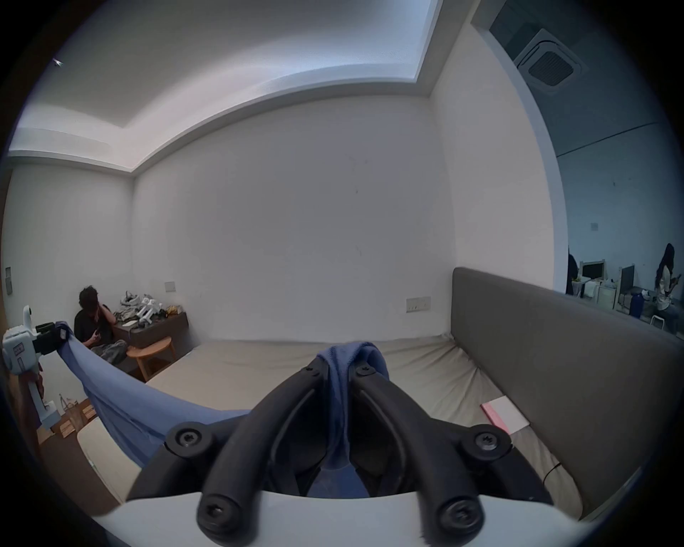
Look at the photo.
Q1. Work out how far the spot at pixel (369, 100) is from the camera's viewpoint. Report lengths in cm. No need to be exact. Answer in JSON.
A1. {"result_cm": 116}

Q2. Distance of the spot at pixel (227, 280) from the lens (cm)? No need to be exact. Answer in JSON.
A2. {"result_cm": 143}

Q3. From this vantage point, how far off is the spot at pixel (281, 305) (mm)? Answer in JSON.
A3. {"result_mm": 1417}

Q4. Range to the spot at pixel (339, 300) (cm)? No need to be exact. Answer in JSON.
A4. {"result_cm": 137}

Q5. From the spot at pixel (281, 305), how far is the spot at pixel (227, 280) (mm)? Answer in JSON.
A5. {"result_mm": 501}

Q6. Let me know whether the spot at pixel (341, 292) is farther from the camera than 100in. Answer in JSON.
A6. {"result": false}

